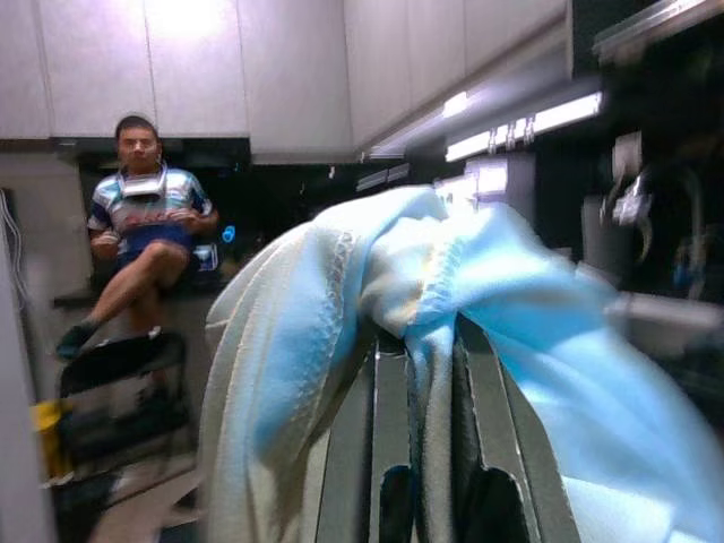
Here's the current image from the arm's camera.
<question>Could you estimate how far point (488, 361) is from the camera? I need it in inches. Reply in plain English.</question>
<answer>Relative to the camera, point (488, 361) sits at a depth of 3.3 inches.</answer>
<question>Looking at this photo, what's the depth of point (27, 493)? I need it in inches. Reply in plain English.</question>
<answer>Point (27, 493) lies at roughly 35.9 inches from the camera.</answer>
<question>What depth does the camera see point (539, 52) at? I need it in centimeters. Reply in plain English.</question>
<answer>In camera coordinates, point (539, 52) has a depth of 90.9 centimeters.</answer>
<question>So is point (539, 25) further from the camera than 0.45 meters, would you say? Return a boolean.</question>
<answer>True</answer>
